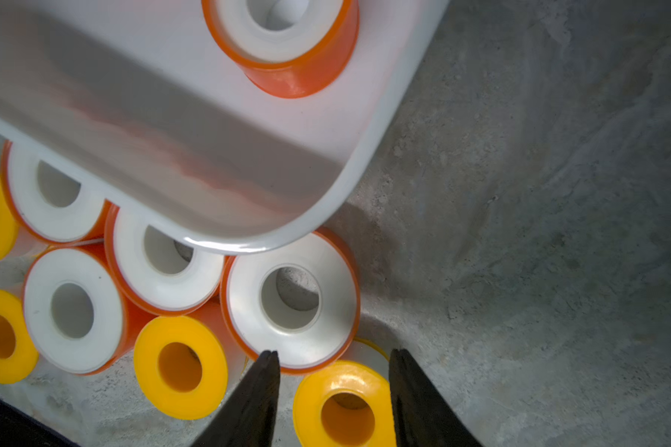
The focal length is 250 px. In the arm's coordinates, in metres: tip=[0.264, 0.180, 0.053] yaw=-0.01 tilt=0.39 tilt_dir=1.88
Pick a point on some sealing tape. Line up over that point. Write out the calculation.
Sealing tape: at (293, 58)
Going straight down, the gripper lands at: (337, 325)
Error right in the picture ≈ -0.019 m
Error up in the picture ≈ 0.115 m
Picture right, in the arm's axes = (cos(yaw), sin(yaw)) = (cos(-0.01), sin(-0.01)) = (1.000, -0.010)
Picture up, in the arm's axes = (-sin(yaw), cos(yaw)) = (0.010, 1.000)
Move = error right * picture right + error up * picture up = -0.019 * (1.000, -0.010) + 0.115 * (0.010, 1.000) = (-0.018, 0.115) m
New position = tip + move = (0.264, 0.180) + (-0.018, 0.115) = (0.246, 0.295) m
Distance to move = sqrt((-0.018)^2 + 0.115^2) = 0.116 m
Already lined up (within 0.02 m)? 0.116 >= 0.02, so no
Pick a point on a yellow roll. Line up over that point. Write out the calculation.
Yellow roll: at (328, 401)
Going straight down, the gripper lands at: (337, 325)
Error right in the picture ≈ -0.006 m
Error up in the picture ≈ -0.044 m
Picture right, in the arm's axes = (cos(yaw), sin(yaw)) = (cos(-0.01), sin(-0.01)) = (1.000, -0.010)
Picture up, in the arm's axes = (-sin(yaw), cos(yaw)) = (0.010, 1.000)
Move = error right * picture right + error up * picture up = -0.006 * (1.000, -0.010) + (-0.044) * (0.010, 1.000) = (-0.006, -0.044) m
New position = tip + move = (0.264, 0.180) + (-0.006, -0.044) = (0.258, 0.136) m
Distance to move = sqrt((-0.006)^2 + (-0.044)^2) = 0.044 m
Already lined up (within 0.02 m)? 0.044 >= 0.02, so no
